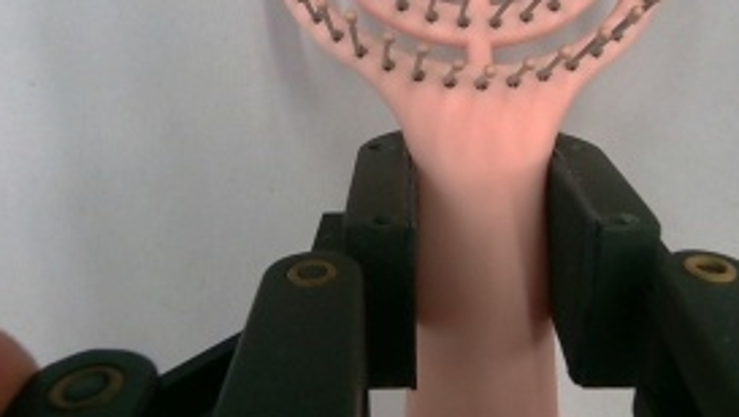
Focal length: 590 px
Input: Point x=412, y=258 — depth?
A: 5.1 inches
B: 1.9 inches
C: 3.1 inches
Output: C
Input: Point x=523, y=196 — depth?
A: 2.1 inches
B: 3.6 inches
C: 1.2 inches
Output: B
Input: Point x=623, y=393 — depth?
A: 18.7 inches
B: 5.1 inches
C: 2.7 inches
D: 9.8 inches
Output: B
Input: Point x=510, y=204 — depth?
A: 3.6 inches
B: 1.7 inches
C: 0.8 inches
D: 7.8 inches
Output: A
